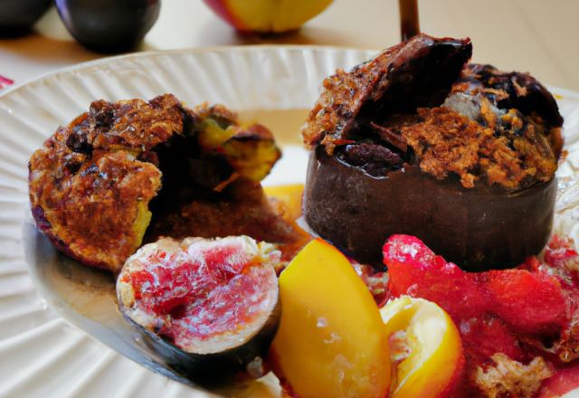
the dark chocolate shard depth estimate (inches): 7.5
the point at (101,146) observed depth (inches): 7.6
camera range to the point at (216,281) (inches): 7.0
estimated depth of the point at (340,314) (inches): 6.9
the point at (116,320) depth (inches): 7.4
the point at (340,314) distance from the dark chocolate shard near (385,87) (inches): 2.2
